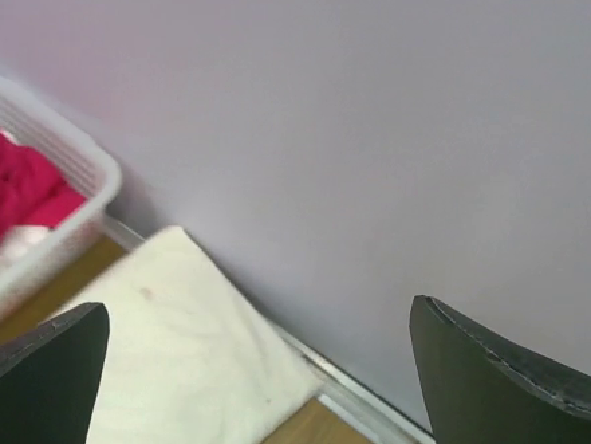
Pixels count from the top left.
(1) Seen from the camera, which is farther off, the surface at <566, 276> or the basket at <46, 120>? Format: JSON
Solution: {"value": "basket at <46, 120>"}
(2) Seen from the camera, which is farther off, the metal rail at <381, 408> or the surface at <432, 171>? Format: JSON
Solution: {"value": "metal rail at <381, 408>"}
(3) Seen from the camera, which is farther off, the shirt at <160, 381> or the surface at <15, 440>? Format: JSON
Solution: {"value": "shirt at <160, 381>"}
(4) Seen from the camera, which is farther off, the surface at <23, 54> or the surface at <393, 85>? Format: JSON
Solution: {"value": "surface at <23, 54>"}
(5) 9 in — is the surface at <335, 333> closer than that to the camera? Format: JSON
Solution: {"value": false}
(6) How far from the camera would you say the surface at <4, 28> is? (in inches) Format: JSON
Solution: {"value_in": 17.7}
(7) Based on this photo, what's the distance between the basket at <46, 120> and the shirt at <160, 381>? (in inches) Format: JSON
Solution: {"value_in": 10.7}
